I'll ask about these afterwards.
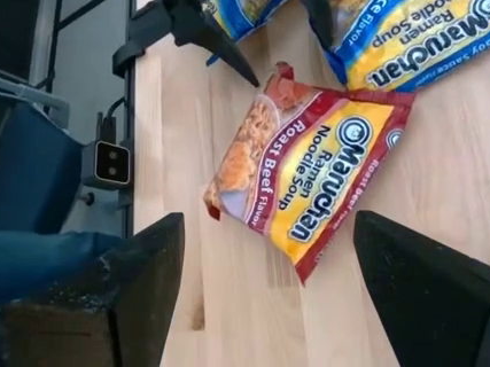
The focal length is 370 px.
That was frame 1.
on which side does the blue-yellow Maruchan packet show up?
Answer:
right
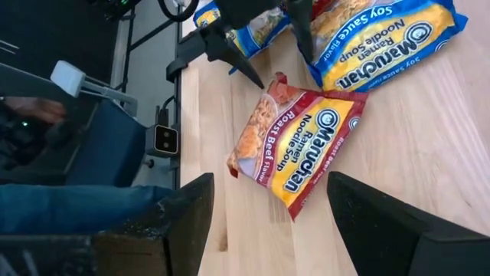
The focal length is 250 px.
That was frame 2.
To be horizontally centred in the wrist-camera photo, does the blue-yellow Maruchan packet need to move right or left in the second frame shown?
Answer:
left
